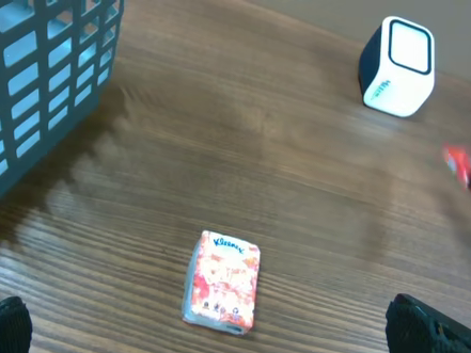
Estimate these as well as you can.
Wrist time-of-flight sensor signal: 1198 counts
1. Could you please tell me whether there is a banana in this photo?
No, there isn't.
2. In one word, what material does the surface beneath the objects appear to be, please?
Wood
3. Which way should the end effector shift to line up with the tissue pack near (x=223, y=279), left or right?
Right
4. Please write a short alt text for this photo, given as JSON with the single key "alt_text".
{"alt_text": "A small red and white patterned packet on a brown wood-grain surface, with a slotted basket and a black and white object nearby"}
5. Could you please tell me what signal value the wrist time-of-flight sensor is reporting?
The wrist time-of-flight sensor is reporting a signal of 1198 counts.
